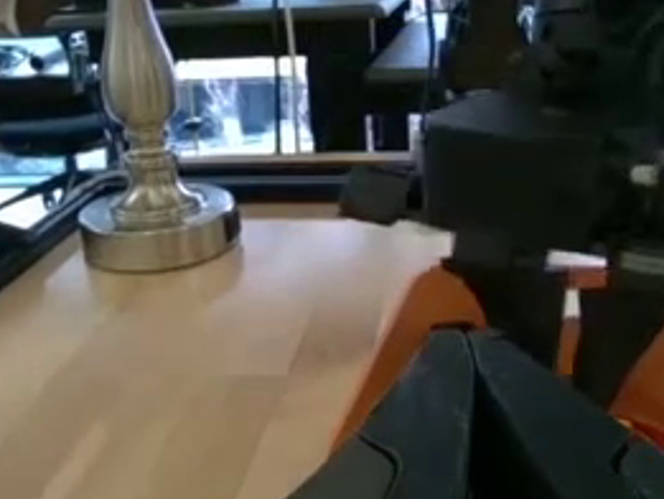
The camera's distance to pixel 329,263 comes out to 63.6 cm.
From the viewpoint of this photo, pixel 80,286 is 62.2 cm away.
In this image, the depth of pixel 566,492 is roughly 6.6 cm.
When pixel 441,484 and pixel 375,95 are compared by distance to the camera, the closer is pixel 441,484.
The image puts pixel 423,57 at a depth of 109.7 cm.
